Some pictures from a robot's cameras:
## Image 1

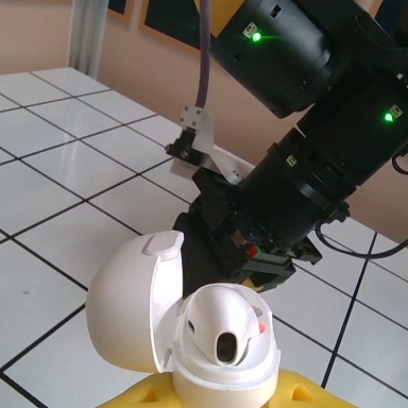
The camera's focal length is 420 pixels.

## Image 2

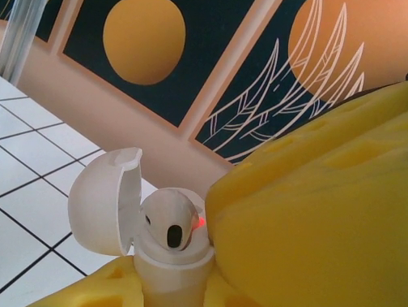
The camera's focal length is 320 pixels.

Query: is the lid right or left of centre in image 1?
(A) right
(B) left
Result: B
